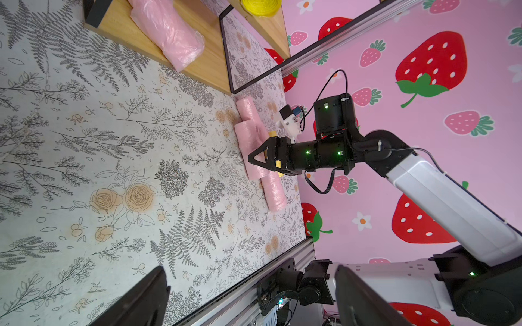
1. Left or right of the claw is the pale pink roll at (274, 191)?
right
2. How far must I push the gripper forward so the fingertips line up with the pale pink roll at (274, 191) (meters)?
0.365
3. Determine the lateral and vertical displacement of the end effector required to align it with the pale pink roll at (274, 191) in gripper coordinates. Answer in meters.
right 0.055 and down 0.195
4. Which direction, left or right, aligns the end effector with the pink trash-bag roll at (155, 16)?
left
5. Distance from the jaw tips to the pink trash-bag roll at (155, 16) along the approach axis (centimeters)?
27.8
